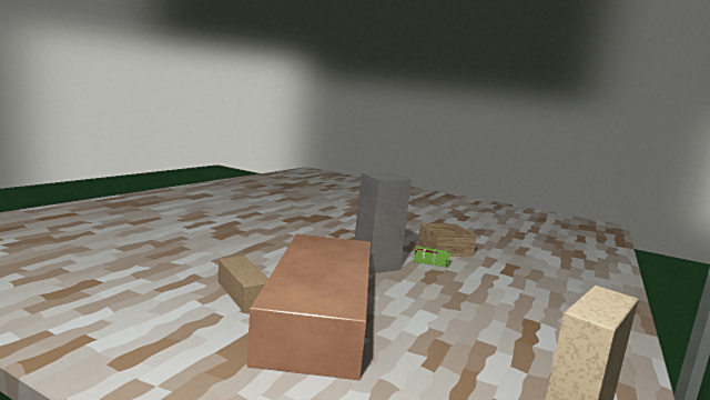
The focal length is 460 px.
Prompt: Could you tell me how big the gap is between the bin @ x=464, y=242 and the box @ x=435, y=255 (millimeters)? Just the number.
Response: 37

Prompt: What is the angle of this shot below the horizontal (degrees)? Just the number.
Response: 12

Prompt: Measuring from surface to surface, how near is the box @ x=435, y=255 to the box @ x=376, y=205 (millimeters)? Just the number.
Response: 48

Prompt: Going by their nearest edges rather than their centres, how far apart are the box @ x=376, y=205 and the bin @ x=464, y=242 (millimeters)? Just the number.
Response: 107

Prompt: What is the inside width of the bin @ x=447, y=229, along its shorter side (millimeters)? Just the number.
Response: 67

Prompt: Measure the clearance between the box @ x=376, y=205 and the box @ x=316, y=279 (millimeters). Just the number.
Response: 33

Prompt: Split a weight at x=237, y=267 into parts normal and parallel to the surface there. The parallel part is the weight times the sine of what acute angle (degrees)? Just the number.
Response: 0

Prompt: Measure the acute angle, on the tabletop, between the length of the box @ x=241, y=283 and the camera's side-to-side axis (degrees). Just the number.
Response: 57

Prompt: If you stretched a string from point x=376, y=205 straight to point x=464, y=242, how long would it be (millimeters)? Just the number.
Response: 242

